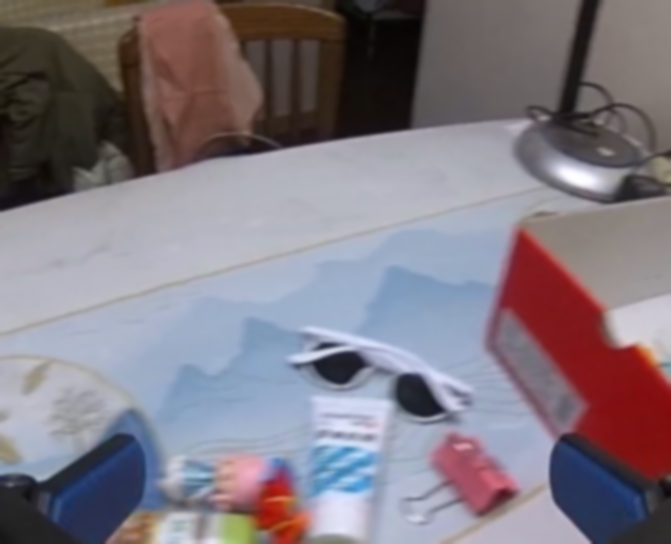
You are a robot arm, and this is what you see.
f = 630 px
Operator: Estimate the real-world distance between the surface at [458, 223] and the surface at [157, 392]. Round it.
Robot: around 34 cm
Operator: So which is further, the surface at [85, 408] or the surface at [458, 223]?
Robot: the surface at [458, 223]
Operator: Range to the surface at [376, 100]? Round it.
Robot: around 288 cm
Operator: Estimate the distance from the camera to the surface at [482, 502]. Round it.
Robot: around 35 cm
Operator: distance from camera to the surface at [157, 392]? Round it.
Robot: around 42 cm
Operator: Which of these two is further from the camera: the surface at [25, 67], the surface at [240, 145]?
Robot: the surface at [240, 145]
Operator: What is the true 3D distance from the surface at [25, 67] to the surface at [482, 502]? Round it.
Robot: around 114 cm
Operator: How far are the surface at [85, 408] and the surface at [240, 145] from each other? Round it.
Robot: around 93 cm
